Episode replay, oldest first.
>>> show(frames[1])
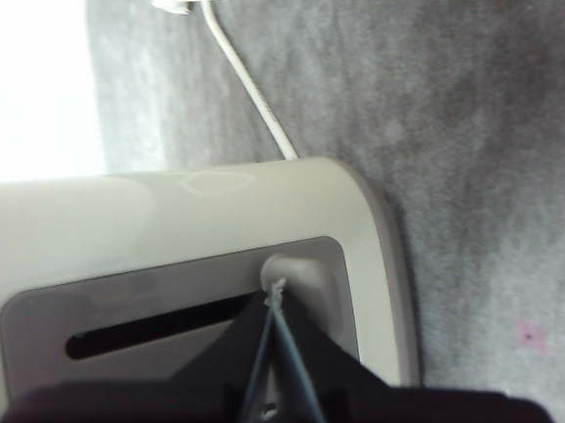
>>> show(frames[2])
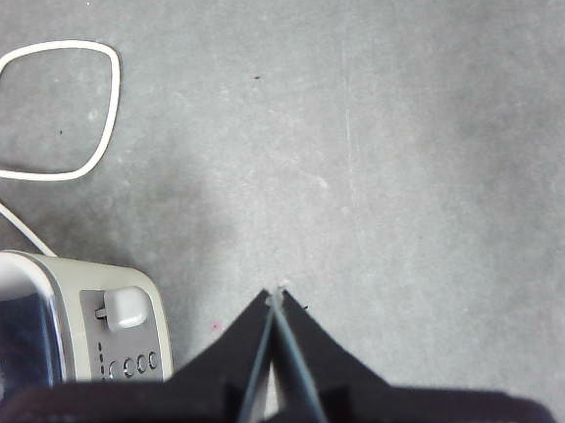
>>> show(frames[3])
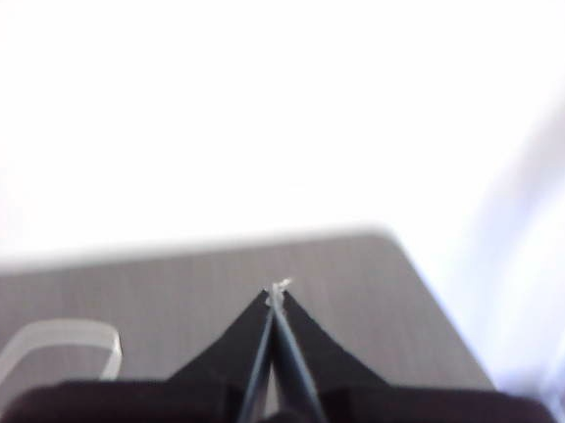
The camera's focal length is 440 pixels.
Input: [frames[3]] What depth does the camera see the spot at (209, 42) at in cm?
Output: 66
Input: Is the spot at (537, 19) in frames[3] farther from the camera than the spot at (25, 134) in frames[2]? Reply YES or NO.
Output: YES
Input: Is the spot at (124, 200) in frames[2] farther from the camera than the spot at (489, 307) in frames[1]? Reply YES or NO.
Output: YES
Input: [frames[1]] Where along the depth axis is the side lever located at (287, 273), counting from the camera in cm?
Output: 15
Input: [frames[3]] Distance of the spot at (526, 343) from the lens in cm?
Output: 119
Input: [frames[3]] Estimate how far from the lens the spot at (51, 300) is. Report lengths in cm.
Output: 74
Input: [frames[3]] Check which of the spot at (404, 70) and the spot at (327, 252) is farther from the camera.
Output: spot at (327, 252)
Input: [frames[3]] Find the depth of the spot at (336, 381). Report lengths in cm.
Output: 8
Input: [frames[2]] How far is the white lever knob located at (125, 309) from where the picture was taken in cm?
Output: 31
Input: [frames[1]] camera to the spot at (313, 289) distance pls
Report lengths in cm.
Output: 16
